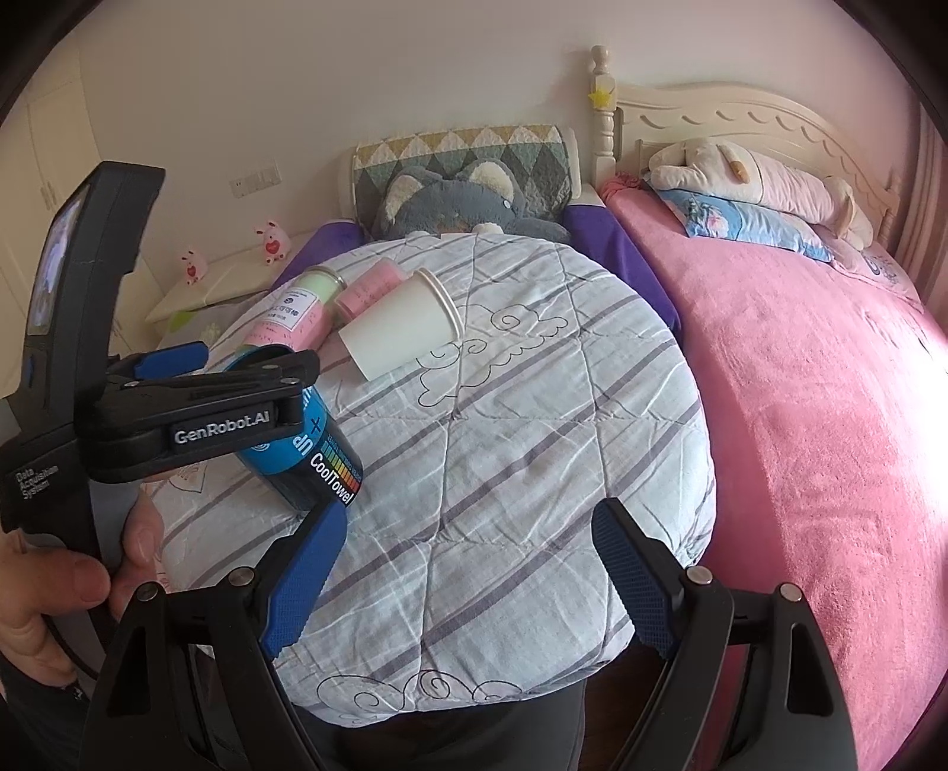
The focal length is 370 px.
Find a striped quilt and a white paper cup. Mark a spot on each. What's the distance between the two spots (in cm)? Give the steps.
Striped quilt: at (468, 587), depth ≈ 19.4 cm
White paper cup: at (416, 319), depth ≈ 29.1 cm
Difference in the image plane ≈ 18.0 cm
Depth difference = 29.1 − 19.4 = 9.7 cm
Distance = √(difference in the image plane² + depth difference²) = √(18.0² + 9.7²) = 20.4 cm
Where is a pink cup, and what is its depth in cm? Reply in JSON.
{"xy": [383, 277], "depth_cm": 33.3}
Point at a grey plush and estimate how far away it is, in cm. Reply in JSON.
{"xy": [455, 204], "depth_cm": 86.5}
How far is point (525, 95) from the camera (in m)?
0.854
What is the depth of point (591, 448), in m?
0.245
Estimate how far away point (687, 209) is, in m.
0.766
